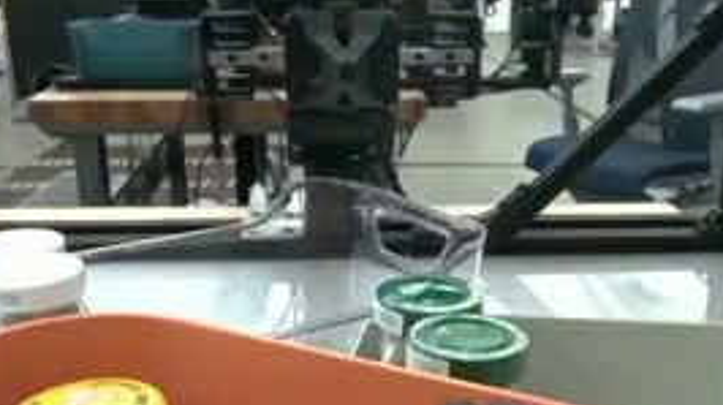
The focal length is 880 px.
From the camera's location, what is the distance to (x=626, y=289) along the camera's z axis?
0.696m

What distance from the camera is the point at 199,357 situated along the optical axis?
306mm

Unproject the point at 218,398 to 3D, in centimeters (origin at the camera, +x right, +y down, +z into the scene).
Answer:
(-4.9, 6.8, 30.5)

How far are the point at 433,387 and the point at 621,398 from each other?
18.0cm

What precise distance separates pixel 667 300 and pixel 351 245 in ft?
0.849

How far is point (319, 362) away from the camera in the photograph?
28.7cm

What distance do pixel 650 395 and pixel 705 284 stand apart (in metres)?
0.327

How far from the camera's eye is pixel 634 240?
2.582 feet

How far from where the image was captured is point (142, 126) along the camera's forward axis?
174.7 cm

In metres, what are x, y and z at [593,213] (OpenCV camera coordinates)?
(0.225, 0.011, 0.842)

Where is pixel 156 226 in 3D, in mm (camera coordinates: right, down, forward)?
(-188, 24, 827)

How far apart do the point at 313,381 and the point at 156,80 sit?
1.757 m

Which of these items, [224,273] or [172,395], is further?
[224,273]

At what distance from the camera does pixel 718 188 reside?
2.592 ft

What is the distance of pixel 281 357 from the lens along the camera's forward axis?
0.293 m

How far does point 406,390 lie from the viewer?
0.901ft

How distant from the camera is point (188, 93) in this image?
1776 mm

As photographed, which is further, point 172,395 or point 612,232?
point 612,232

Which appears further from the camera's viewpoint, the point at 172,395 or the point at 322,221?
the point at 322,221

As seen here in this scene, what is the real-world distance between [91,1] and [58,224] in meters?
4.317

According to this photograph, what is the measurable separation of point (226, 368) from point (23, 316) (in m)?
0.124
